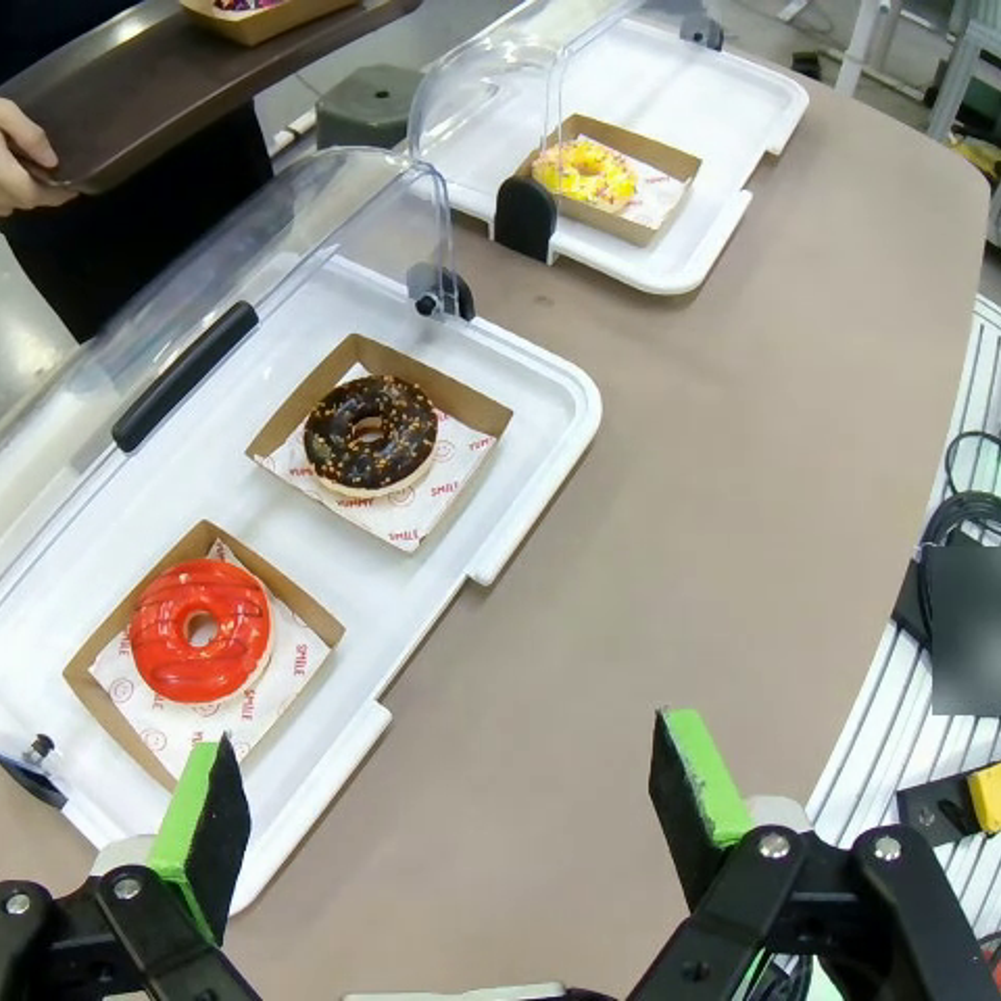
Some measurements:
If a banner gradually covered the image from the top down, which of the chocolate donut at pixel column 372, row 432 or the red-iced donut at pixel column 186, row 672 would be hidden first?
the chocolate donut

Suppose the robot picks up the red-iced donut at pixel column 186, row 672, then the chocolate donut at pixel column 372, row 432. Which way does its hand move between the picks, right or left?
right

If you numbered the chocolate donut at pixel column 372, row 432 and the red-iced donut at pixel column 186, row 672 from right to left, which would get number 1: the red-iced donut at pixel column 186, row 672 or the chocolate donut at pixel column 372, row 432?
the chocolate donut

Suppose the lens faces south horizontally: is the cardboard tray at pixel column 205, row 532 more to the west or east of the image centre?
east

Suppose you stand behind the camera facing the same way. Which shoulder, right or left, is the cardboard tray at pixel column 205, row 532 closer to?
left

